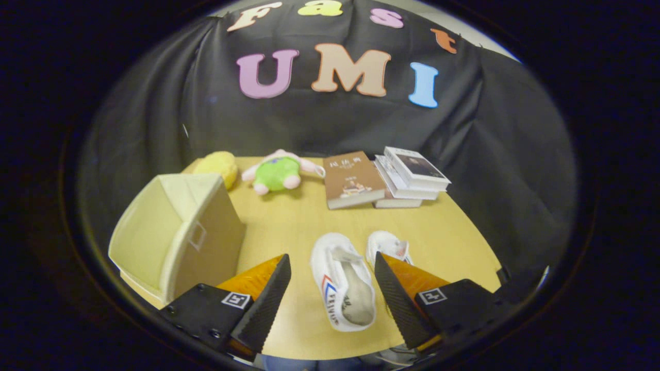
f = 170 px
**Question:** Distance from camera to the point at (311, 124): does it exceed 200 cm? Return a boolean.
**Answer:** false

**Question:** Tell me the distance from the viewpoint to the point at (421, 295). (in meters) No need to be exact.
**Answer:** 0.06 m

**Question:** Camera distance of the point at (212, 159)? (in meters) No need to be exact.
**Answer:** 0.45 m

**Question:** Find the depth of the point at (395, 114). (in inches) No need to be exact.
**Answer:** 29 in

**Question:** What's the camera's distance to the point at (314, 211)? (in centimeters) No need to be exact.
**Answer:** 45 cm

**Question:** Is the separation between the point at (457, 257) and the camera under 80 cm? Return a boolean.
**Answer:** true

